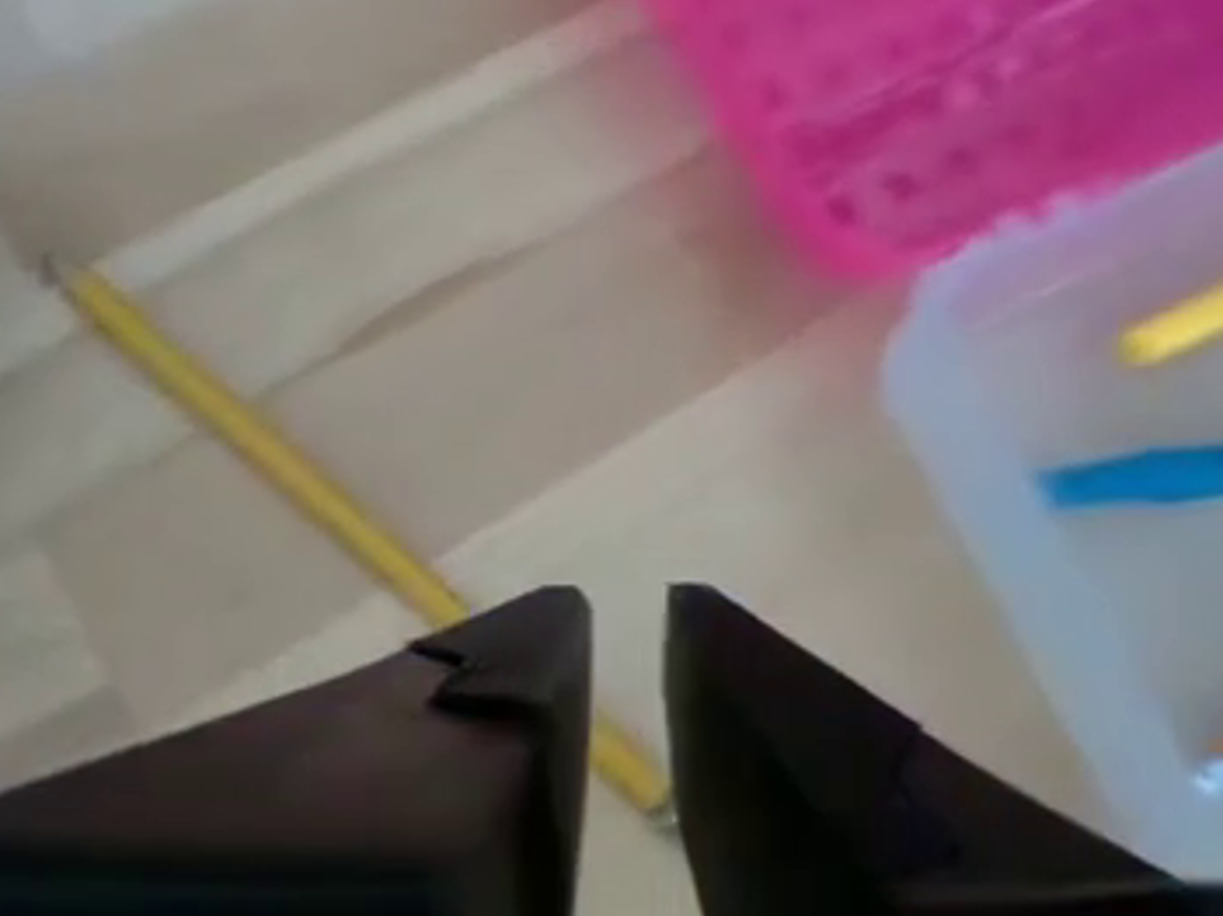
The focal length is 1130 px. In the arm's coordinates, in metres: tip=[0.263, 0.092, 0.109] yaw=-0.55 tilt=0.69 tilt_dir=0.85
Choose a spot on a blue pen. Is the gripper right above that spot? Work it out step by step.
Blue pen: pixel (1193, 471)
Going straight down, the gripper lands at: (460, 734)
Gap right in the picture ≈ 0.159 m
Gap up in the picture ≈ 0.056 m
Picture right, in the arm's axes = (cos(yaw), sin(yaw)) = (cos(-0.55), sin(-0.55)) = (0.853, -0.523)
Picture up, in the arm's axes = (-sin(yaw), cos(yaw)) = (0.523, 0.853)
Move = gap right × picture right + gap up × picture up = 0.159 × (0.853, -0.523) + 0.056 × (0.523, 0.853) = (0.165, -0.035) m
New position = tip + move = (0.263, 0.092) + (0.165, -0.035) = (0.428, 0.057) m
Distance to move = √(0.165² + (-0.035)²) = 0.169 m
Lined up (within 0.02 m)? 0.169 ≥ 0.02, so no
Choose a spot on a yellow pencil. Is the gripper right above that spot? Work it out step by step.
Yellow pencil: pixel (102, 304)
Going straight down, the gripper lands at: (460, 734)
Gap right in the picture ≈ -0.076 m
Gap up in the picture ≈ 0.087 m
Picture right, in the arm's axes = (cos(yaw), sin(yaw)) = (cos(-0.55), sin(-0.55)) = (0.853, -0.523)
Picture up, in the arm's axes = (-sin(yaw), cos(yaw)) = (0.523, 0.853)
Move = gap right × picture right + gap up × picture up = -0.076 × (0.853, -0.523) + 0.087 × (0.523, 0.853) = (-0.019, 0.114) m
New position = tip + move = (0.263, 0.092) + (-0.019, 0.114) = (0.244, 0.206) m
Distance to move = √((-0.019)² + 0.114²) = 0.116 m
Lined up (within 0.02 m)? 0.116 ≥ 0.02, so no
